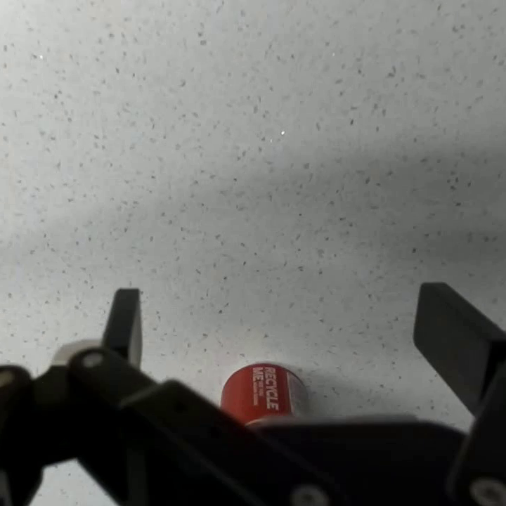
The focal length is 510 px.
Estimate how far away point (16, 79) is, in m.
0.288
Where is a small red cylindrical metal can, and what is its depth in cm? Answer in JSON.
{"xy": [263, 394], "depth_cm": 30.4}
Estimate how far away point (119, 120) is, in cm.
29.0
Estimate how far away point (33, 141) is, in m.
0.300
